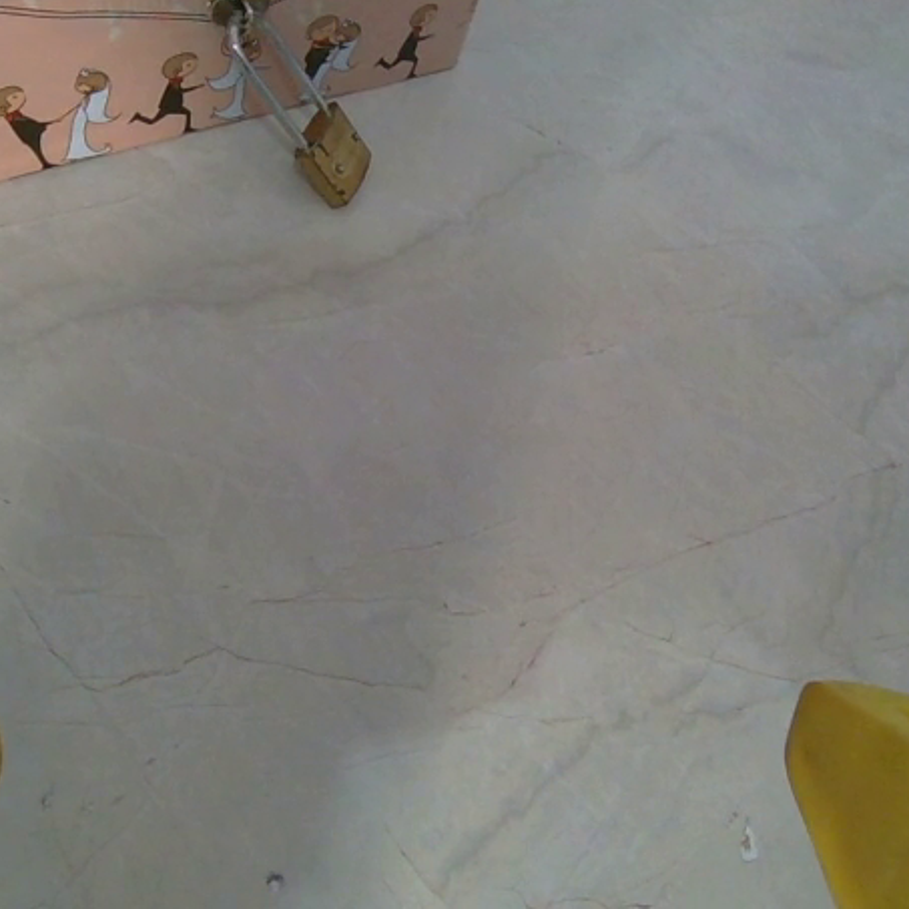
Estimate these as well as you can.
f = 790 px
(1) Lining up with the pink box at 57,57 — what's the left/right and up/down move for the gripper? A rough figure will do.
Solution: Translate 10 cm to the left and 7 cm up.
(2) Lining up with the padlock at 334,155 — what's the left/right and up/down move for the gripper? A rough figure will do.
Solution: Translate 2 cm to the left and 4 cm up.
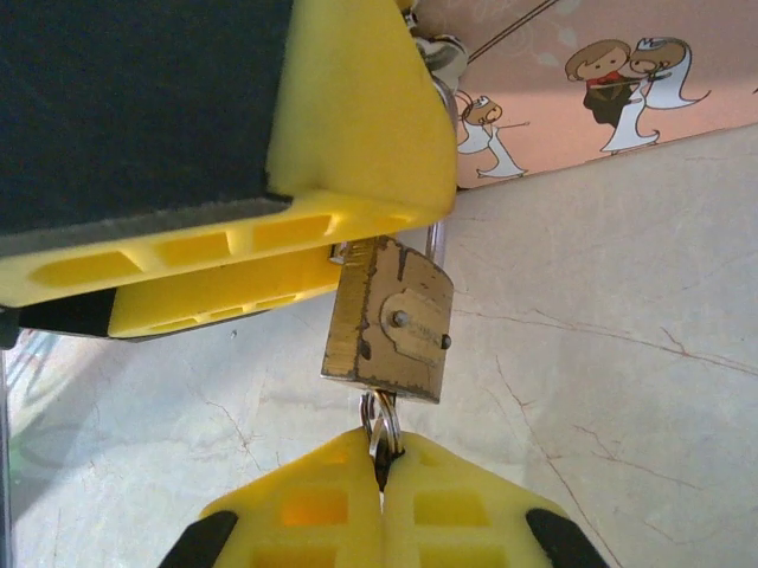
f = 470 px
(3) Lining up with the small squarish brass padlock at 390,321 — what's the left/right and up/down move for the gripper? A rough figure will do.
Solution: Translate 0 cm to the right and 3 cm up.
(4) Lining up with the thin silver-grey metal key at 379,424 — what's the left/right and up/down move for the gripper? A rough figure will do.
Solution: Translate 0 cm to the left and 1 cm up.
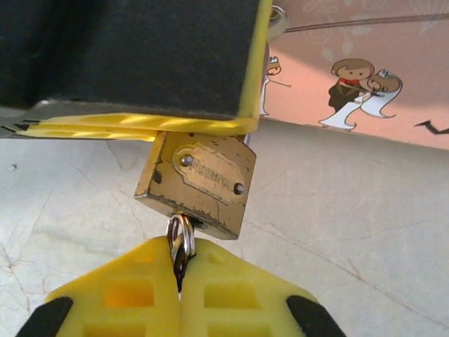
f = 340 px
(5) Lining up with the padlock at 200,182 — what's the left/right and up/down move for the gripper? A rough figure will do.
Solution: Translate 1 cm to the right and 2 cm up.
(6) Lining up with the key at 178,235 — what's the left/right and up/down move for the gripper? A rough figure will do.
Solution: Translate 0 cm to the left and 1 cm up.
